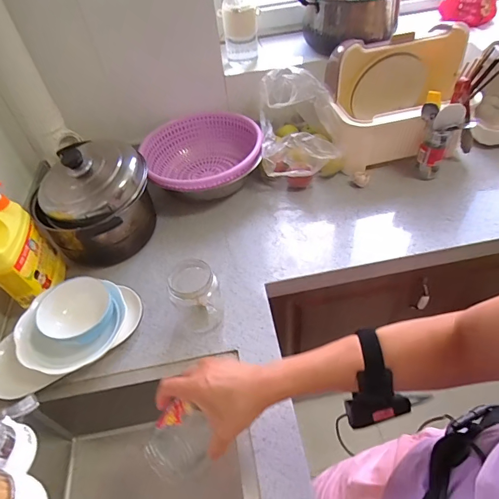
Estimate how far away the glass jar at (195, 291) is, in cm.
68.9
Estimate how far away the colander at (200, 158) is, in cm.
98.8
